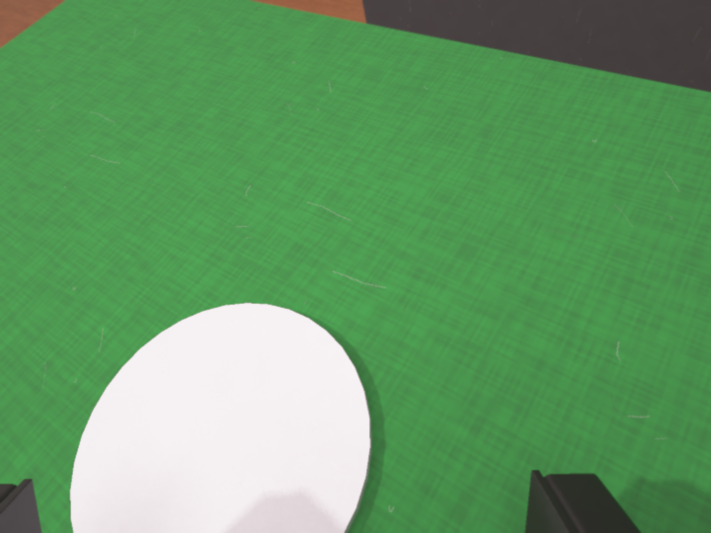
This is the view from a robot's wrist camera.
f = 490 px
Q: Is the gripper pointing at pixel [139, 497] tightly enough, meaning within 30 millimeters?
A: No
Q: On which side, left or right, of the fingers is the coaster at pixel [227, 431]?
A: Left
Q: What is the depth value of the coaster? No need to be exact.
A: About 151 millimeters
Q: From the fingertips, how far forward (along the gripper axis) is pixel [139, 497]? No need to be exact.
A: About 34 millimeters
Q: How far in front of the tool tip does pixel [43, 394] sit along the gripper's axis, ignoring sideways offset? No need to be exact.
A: About 70 millimeters
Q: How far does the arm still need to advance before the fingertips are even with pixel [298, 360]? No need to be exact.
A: About 55 millimeters
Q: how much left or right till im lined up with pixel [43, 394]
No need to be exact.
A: 94 millimeters to the left
